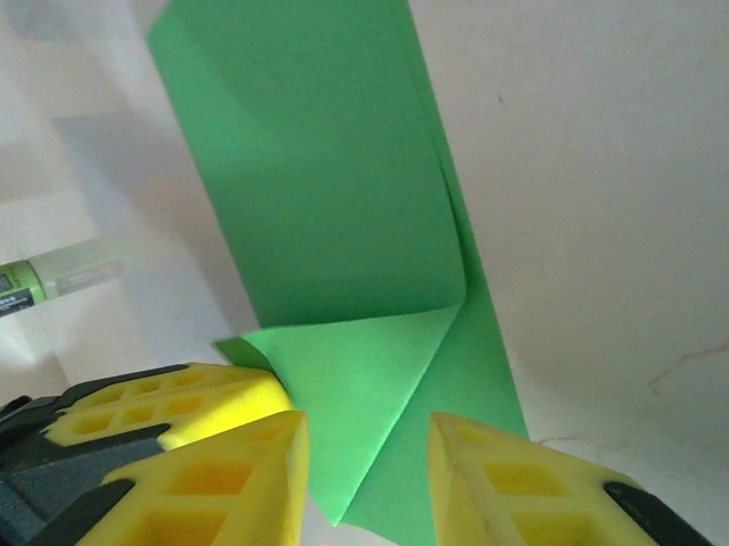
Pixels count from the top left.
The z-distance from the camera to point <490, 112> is 0.082 meters.
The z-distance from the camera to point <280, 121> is 0.121 meters.
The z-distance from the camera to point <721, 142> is 0.061 meters.
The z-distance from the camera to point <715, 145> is 0.062 meters.
